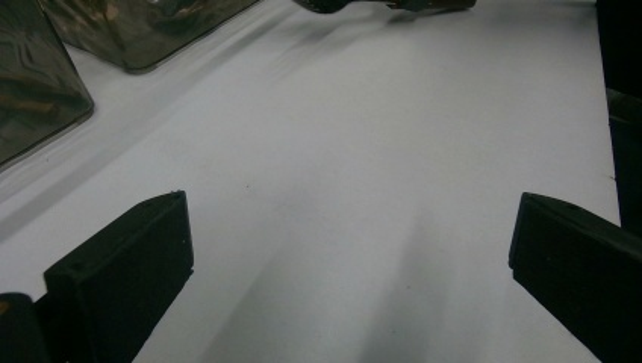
Can you tell me whether the spot at column 341, row 242 or the spot at column 305, row 73 is closer to the camera?
Answer:
spot at column 341, row 242
Check which of the spot at column 450, row 152 and the spot at column 514, row 37 is farther from the camera.
Answer:
spot at column 514, row 37
Distance from camera to the spot at column 477, row 97: does it exceed 0.1 m? (yes/no)
Answer:
Yes.
Could you check if the spot at column 177, row 266 is closer to the camera than 0.2 m? (yes/no)
Answer:
Yes.
